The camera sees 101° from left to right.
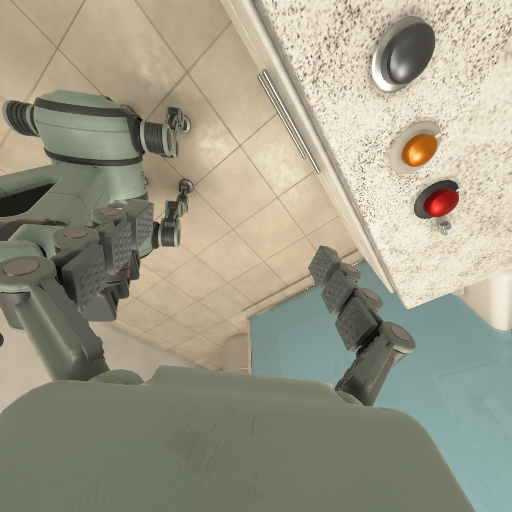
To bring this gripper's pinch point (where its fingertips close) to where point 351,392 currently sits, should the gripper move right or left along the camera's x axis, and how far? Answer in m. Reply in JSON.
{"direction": "right", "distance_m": 0.044}

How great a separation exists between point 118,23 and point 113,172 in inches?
31.81

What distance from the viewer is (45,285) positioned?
2.51 inches

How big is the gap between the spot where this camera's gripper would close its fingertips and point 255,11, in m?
0.495

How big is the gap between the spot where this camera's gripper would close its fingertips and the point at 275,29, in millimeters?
427

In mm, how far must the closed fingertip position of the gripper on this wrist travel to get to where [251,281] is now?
1772

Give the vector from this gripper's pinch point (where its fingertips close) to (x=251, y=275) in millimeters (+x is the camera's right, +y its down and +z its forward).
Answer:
(-28, 186, 1709)

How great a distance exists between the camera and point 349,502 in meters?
0.032

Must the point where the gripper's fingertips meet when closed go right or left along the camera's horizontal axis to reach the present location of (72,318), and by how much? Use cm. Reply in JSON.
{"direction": "left", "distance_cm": 3.9}

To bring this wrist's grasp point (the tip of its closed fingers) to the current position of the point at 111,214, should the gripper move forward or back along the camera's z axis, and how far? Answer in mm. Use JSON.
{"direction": "back", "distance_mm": 45}

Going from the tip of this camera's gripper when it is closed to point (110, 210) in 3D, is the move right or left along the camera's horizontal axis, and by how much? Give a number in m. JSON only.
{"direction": "left", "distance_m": 0.063}

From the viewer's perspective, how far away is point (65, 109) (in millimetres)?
534

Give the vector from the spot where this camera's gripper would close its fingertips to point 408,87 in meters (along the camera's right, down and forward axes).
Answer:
(0.309, -0.316, 0.257)

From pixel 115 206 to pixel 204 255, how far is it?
1013 mm

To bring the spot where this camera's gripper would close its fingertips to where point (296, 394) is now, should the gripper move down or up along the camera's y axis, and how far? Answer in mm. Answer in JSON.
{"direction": "down", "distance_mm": 44}

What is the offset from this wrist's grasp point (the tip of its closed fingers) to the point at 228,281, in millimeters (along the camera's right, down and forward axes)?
(-237, 243, 1740)

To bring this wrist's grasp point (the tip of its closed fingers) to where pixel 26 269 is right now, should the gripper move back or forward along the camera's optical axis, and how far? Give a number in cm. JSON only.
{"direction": "back", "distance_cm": 8.4}

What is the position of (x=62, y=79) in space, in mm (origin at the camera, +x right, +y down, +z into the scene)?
(-928, -846, 999)

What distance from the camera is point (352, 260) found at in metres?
1.764

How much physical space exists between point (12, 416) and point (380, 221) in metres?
0.692
